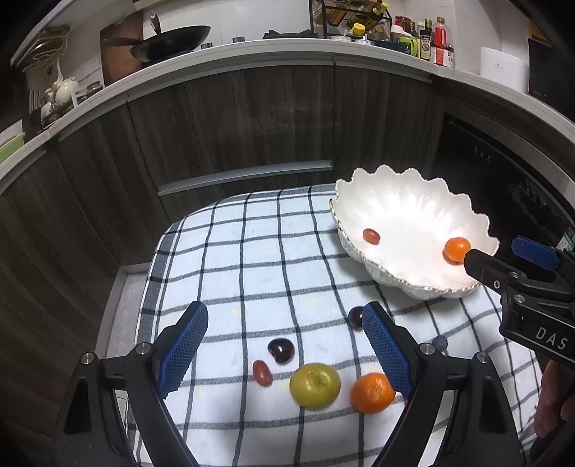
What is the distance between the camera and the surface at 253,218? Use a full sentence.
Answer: The surface at 253,218 is at a depth of 392 mm.
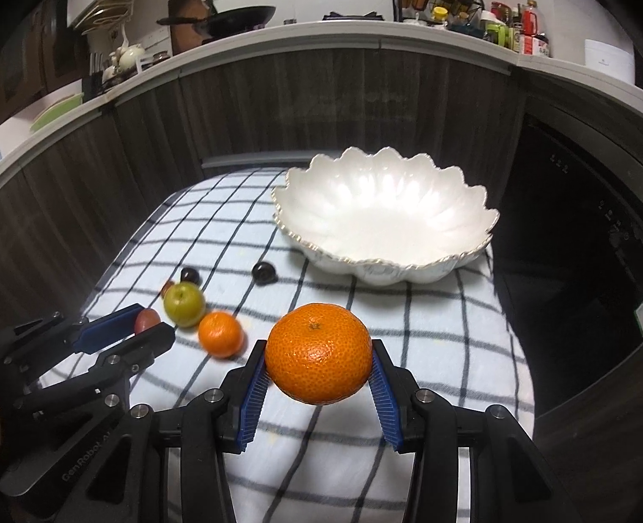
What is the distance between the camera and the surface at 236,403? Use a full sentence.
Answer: The surface at 236,403 is at a depth of 73 mm.
